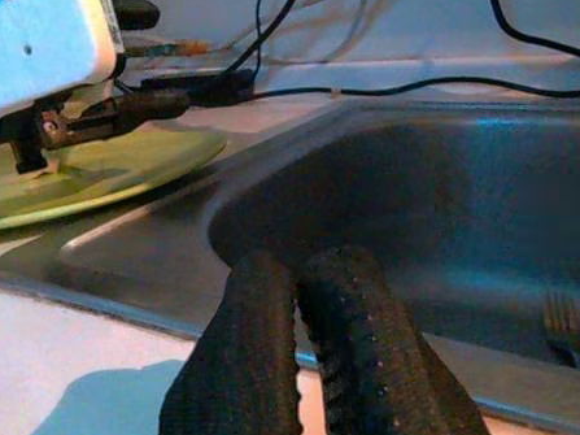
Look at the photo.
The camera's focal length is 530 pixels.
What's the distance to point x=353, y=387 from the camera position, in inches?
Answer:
2.6 in.
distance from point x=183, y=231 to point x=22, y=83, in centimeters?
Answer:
About 8.6 cm.
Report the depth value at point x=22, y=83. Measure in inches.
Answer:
Depth: 7.0 in.
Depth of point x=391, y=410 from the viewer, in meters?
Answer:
The depth is 0.061 m.
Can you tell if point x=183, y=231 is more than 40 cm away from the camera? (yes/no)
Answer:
no
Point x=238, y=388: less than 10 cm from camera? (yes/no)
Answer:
yes
